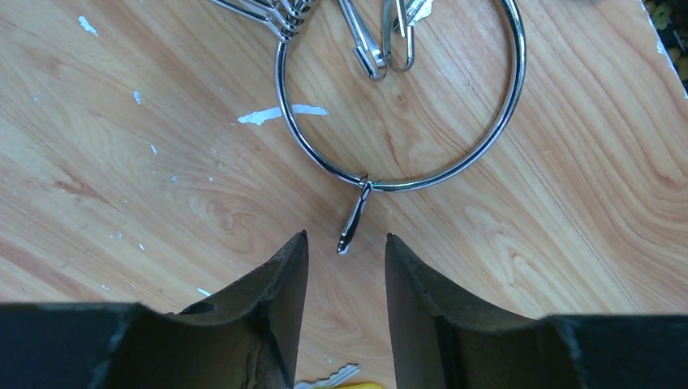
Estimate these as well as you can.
1. So how far away from us is the surface at <483, 230> in this picture?
a. 4.4 cm
b. 28.1 cm
c. 8.2 cm
d. 15.2 cm
d
2. What's the distance to the surface at <152, 22> from the camera position?
a. 11.8 cm
b. 26.9 cm
c. 17.8 cm
d. 40.6 cm
a
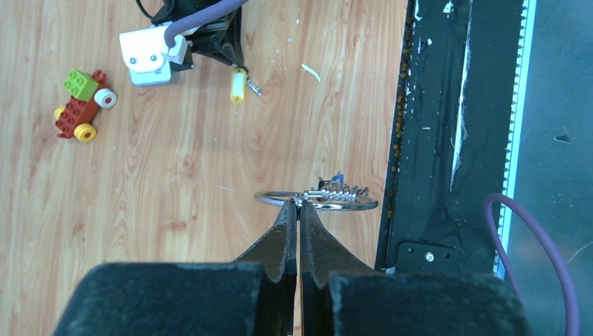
3. So how far away from us is the surface at <531, 22> in this picture?
a. 33.6 cm
b. 47.1 cm
c. 65.9 cm
a
4. What's the distance to the surface at <436, 38> from the camera position?
a. 36.1 cm
b. 124.1 cm
c. 67.0 cm
d. 19.5 cm
a
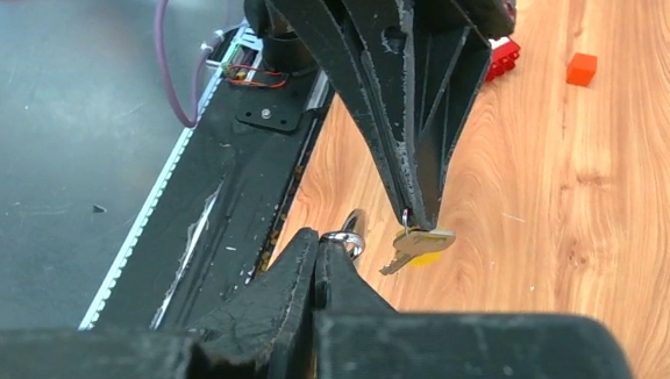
5. So how far away from us is the surface at <457, 267> in this picture?
a. 45.9 cm
b. 30.8 cm
a
6. What's the distance to the surface at <280, 36> from the camera position?
a. 84.2 cm
b. 139.8 cm
c. 50.7 cm
d. 232.3 cm
c
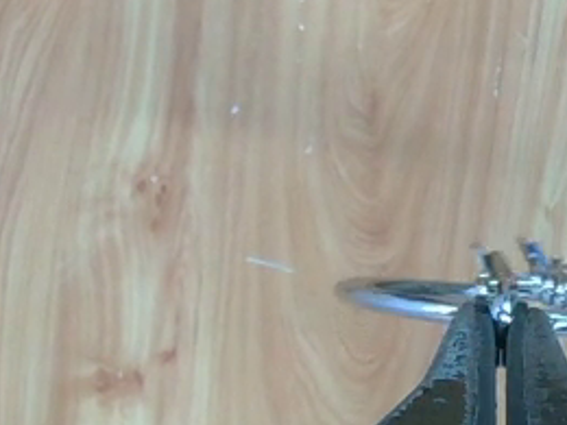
7. So how far away from us is the surface at <565, 158> in this picture?
a. 73.5 cm
b. 37.3 cm
b
8. What's the distance to the surface at <387, 201> from the camera position?
a. 40.7 cm
b. 75.7 cm
a
